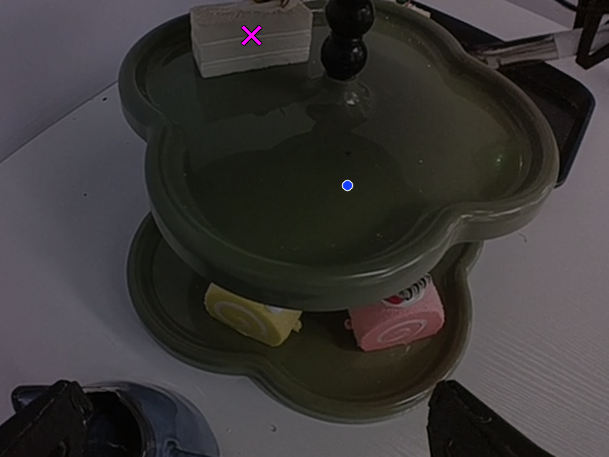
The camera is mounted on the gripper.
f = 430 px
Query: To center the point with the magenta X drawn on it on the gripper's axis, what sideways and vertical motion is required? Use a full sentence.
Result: Pointing the fingers straight at the point with the magenta X drawn on it calls for a shift of 5 mm to the left and 66 mm up.
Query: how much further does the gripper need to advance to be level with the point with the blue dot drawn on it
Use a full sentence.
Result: Along where the gripper points, the separation between its tips and the point with the blue dot drawn on it is 107 mm.
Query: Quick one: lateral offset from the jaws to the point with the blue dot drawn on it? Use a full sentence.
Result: The off-center distance of the point with the blue dot drawn on it from the gripper centerline is 38 mm to the right.
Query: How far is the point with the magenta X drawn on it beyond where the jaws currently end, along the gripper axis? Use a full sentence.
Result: Along the tool axis, the point with the magenta X drawn on it sits beyond the tool tip by 189 mm.
